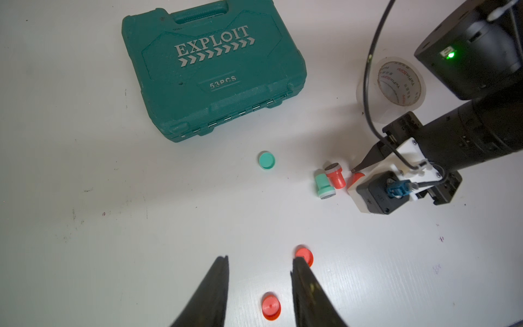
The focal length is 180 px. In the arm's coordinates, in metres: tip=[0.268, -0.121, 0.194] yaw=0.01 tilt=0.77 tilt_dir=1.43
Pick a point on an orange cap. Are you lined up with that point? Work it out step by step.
Orange cap: at (271, 307)
Spot straight below the gripper: (244, 237)
Offset right in the picture ≈ 0.039 m
Offset up in the picture ≈ -0.086 m
Picture right, in the arm's axes = (cos(yaw), sin(yaw)) = (cos(0.01), sin(0.01)) = (1.000, 0.010)
Picture up, in the arm's axes = (-sin(yaw), cos(yaw)) = (-0.010, 1.000)
Move = offset right × picture right + offset up × picture up = 0.039 × (1.000, 0.010) + (-0.086) × (-0.010, 1.000) = (0.040, -0.086) m
New position = tip + move = (0.268, -0.121) + (0.040, -0.086) = (0.308, -0.207) m
Length of the move = √(0.040² + (-0.086)²) = 0.095 m
Lined up (within 0.02 m)? 0.095 ≥ 0.02, so no
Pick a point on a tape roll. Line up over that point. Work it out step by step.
Tape roll: at (396, 84)
Spot straight below the gripper: (244, 237)
Offset right in the picture ≈ 0.282 m
Offset up in the picture ≈ 0.250 m
Picture right, in the arm's axes = (cos(yaw), sin(yaw)) = (cos(0.01), sin(0.01)) = (1.000, 0.010)
Picture up, in the arm's axes = (-sin(yaw), cos(yaw)) = (-0.010, 1.000)
Move = offset right × picture right + offset up × picture up = 0.282 × (1.000, 0.010) + 0.250 × (-0.010, 1.000) = (0.279, 0.253) m
New position = tip + move = (0.268, -0.121) + (0.279, 0.253) = (0.547, 0.132) m
Length of the move = √(0.279² + 0.253²) = 0.377 m
Lined up to begin with (within 0.02 m)? 0.377 ≥ 0.02, so no
